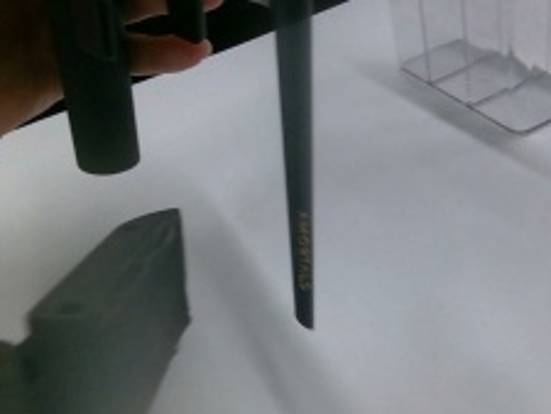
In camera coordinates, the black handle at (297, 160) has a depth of 11.9 centimetres.
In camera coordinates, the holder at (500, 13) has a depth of 24.0 centimetres.
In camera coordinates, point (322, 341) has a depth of 20.9 centimetres.
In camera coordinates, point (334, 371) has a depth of 19.7 centimetres.
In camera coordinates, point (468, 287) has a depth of 20.7 centimetres.
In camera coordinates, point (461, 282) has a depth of 21.0 centimetres.
